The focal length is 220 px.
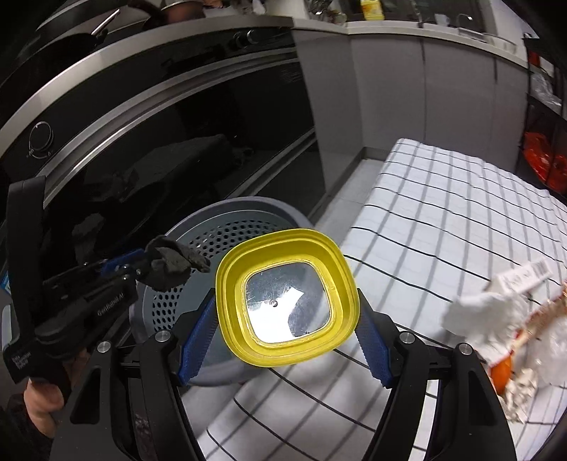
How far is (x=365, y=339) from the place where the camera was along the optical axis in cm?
8.9

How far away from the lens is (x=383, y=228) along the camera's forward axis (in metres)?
0.252

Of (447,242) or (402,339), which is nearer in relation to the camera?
(402,339)

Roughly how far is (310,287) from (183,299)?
0.985ft

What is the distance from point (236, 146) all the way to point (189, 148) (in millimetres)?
124

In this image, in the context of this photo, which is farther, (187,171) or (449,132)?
(449,132)

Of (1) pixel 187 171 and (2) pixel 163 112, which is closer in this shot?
(2) pixel 163 112

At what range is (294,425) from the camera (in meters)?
0.134

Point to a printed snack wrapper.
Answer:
(542, 312)

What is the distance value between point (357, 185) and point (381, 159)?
290mm

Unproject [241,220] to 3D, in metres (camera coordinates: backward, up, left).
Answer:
(-0.350, 0.036, 0.071)

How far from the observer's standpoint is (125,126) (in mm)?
245

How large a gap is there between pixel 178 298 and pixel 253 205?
0.676ft

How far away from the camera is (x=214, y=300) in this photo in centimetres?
10.5

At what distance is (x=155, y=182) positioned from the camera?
33.3 cm

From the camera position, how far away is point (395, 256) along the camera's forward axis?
223 millimetres

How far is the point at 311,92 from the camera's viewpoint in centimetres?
59.7

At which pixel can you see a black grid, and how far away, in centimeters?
(442,198), 26.2 centimeters

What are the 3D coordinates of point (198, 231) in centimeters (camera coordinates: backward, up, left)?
(-34.9, 1.8, 14.5)
